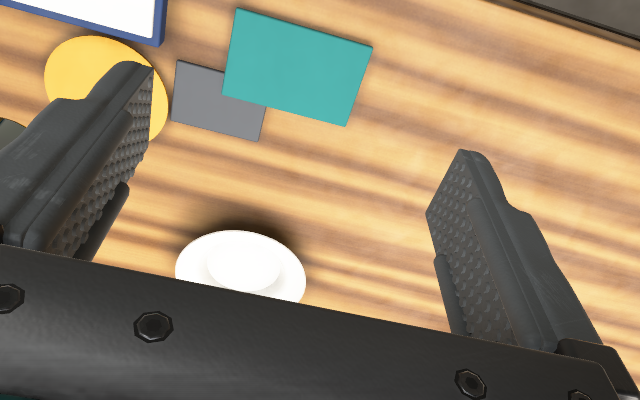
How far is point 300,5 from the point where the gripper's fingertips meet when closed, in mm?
282

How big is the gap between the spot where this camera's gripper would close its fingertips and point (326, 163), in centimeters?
33.4

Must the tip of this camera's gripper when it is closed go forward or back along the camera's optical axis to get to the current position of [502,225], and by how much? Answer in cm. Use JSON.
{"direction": "back", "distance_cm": 3.1}

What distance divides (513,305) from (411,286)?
0.504 m

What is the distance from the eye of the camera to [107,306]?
0.196ft

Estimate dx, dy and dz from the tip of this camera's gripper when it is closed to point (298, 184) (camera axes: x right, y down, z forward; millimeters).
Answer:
(-17, 1, 349)

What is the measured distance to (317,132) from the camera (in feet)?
1.526

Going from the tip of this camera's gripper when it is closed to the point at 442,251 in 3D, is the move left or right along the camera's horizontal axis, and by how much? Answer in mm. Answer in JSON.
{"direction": "right", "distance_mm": 43}

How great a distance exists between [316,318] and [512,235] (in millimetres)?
70

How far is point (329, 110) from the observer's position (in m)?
0.443

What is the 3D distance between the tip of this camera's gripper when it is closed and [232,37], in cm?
28.8

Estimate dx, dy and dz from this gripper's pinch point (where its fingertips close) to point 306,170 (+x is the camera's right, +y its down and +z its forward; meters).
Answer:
(-0.009, -0.014, 0.339)

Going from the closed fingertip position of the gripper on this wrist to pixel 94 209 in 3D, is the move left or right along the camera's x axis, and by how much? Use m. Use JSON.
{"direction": "left", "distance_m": 0.048}

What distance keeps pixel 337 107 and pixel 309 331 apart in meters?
0.390

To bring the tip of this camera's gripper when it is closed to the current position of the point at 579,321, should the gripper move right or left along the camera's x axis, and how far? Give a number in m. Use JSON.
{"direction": "right", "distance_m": 0.059}

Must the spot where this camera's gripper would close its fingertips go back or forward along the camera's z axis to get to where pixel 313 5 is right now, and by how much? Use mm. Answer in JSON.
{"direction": "forward", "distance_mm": 242}

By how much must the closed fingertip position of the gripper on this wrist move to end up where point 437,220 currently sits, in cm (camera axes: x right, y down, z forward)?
(4.3, 2.4, 0.1)

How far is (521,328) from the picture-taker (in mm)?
96

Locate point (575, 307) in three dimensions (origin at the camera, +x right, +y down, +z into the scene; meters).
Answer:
(0.055, 0.023, 0.102)

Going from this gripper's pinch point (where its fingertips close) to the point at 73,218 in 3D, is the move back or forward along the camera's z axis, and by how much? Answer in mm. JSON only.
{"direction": "back", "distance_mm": 54}
